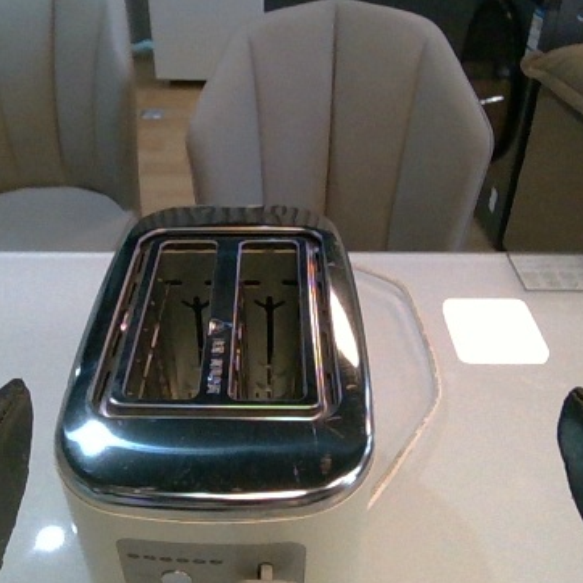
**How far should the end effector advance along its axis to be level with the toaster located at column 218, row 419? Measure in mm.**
145

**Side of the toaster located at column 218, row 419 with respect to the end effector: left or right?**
left

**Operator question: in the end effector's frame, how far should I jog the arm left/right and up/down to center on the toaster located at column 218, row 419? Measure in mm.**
19 left, 141 down

